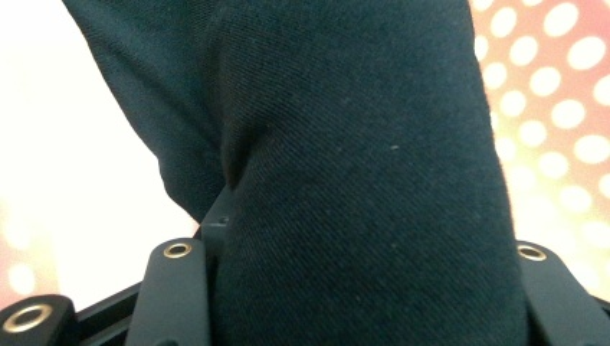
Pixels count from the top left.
camera depth of the black woven cloth located at [360, 166]	61 millimeters.
depth at point [282, 212]	64 millimeters.
